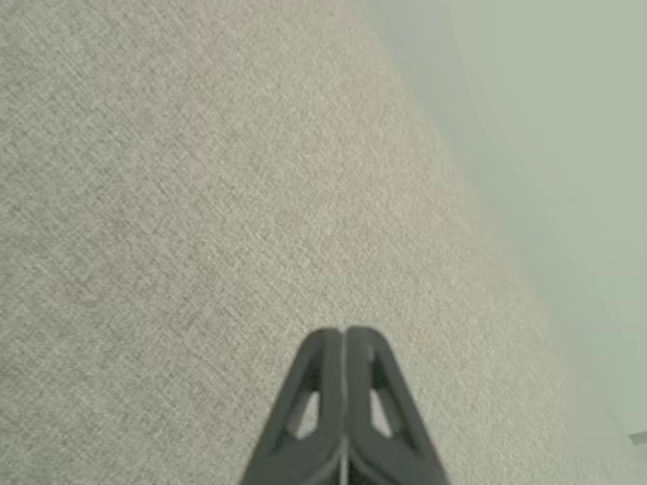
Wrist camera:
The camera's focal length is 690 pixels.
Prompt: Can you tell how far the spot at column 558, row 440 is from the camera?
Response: 40.3 centimeters

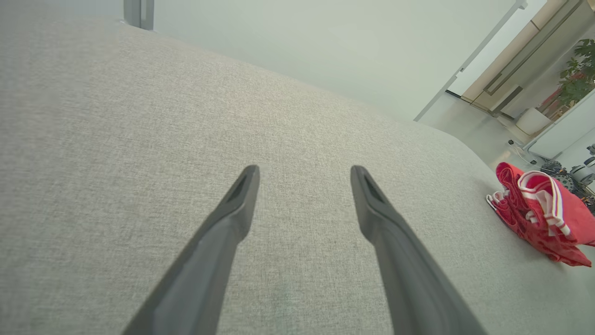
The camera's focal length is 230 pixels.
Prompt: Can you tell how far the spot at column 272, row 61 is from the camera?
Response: 66.7 centimeters

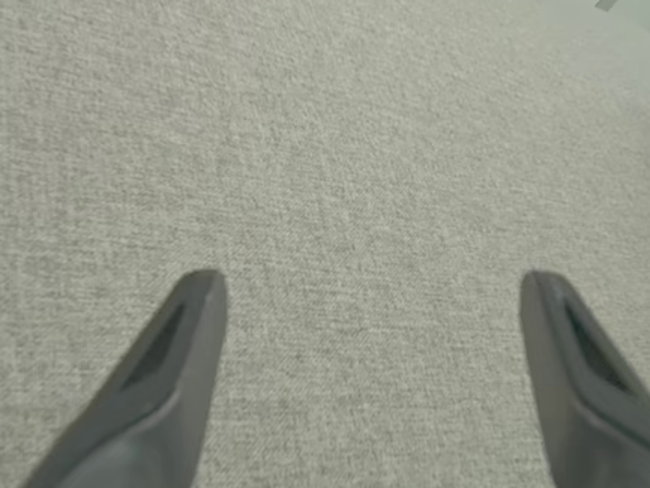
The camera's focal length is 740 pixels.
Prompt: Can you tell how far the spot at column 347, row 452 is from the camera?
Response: 16.0 centimeters

